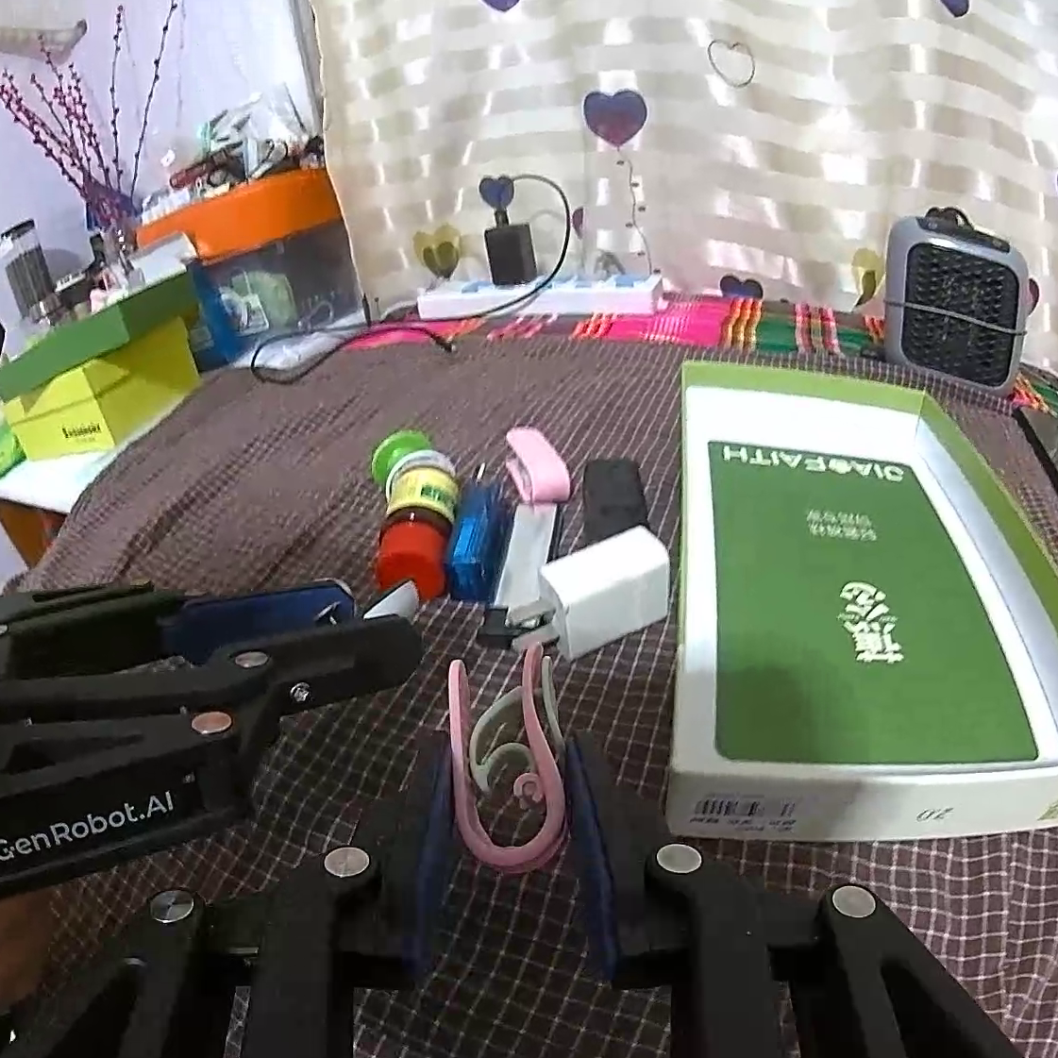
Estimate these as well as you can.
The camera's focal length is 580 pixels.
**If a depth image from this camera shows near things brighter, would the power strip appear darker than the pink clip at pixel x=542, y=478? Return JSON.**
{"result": "yes"}

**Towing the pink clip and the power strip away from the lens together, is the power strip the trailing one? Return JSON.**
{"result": "no"}

